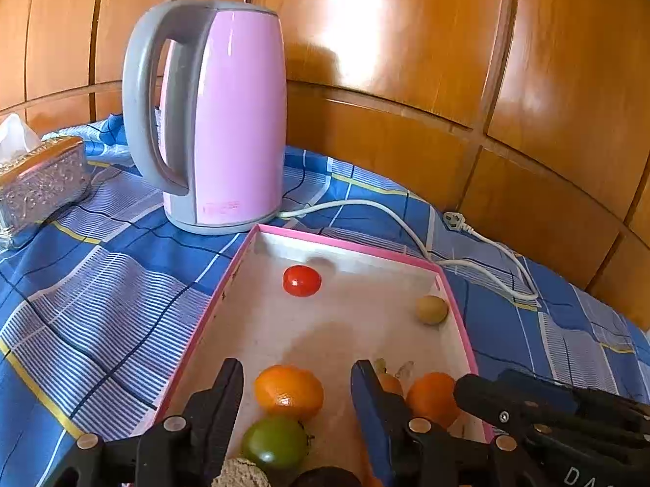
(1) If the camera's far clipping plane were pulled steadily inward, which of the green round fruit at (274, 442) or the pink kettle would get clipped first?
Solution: the pink kettle
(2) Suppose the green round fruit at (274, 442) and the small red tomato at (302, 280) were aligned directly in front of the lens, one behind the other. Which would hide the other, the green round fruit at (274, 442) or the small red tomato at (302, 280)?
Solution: the green round fruit
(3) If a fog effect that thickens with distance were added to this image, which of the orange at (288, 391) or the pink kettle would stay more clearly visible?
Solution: the orange
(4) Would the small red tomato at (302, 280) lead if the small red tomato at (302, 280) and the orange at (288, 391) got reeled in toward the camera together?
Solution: no
